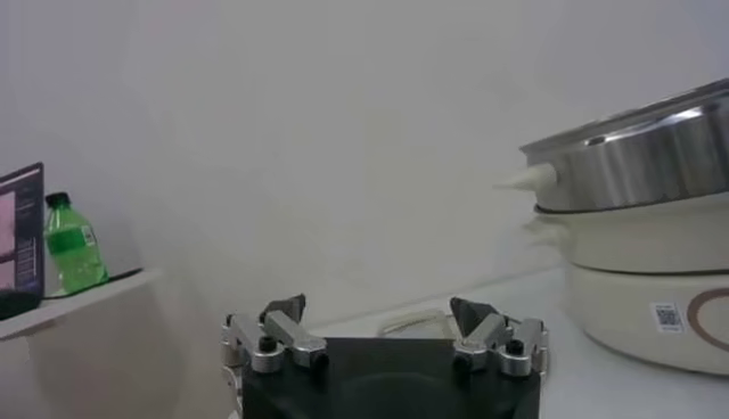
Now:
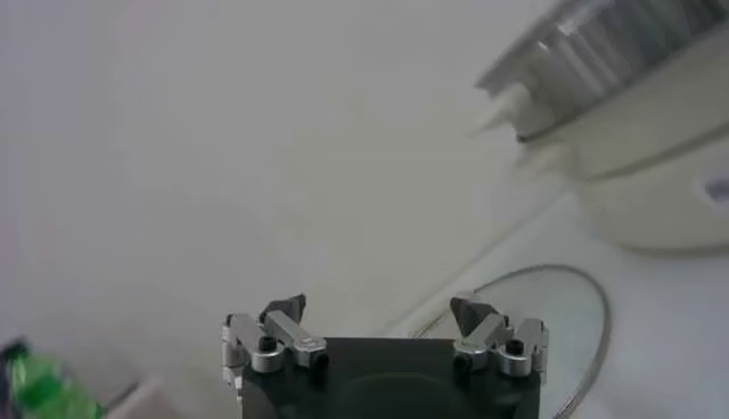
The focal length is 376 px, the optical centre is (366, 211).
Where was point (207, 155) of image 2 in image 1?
[270, 100]
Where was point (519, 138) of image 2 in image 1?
[537, 207]
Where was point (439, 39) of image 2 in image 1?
[512, 86]
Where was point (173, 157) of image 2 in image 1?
[241, 90]
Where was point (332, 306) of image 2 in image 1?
[319, 274]
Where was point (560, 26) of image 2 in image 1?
[605, 134]
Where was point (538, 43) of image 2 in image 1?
[583, 140]
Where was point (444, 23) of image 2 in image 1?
[523, 75]
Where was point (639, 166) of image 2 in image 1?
[618, 272]
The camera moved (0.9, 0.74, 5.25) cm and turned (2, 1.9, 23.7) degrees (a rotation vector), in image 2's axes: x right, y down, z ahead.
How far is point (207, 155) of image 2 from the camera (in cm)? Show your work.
Same point in image 1: (270, 100)
Lens distortion: small
Corrected for the turn = (270, 100) rotated by (-2, -1.9, -23.7) degrees = (224, 163)
Shift in x = 224 − 207 = 17 px
Pixels from centre = 224 − 366 = -142 px
Depth = (focal length × move right − pixels from centre × move ahead) ÷ shift = (376 × 0.9 − (-142) × 5.25) ÷ 17 = (338.4 − (-745.5)) ÷ 17 = 1083.9 ÷ 17 = 63.8 cm
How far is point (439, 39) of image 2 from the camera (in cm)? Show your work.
Same point in image 1: (512, 86)
Lens distortion: small
Corrected for the turn = (512, 86) rotated by (-2, -1.9, -23.7) degrees = (438, 57)
Shift in y = 57 − 39 = 18 px
Pixels from centre = 57 − 211 = -154 px
Depth = (focal length × move down − pixels from centre × move ahead) ÷ shift = (376 × 0.74 − (-154) × 5.25) ÷ 18 = (278.24 − (-808.5)) ÷ 18 = 1086.74 ÷ 18 = 60.4 cm
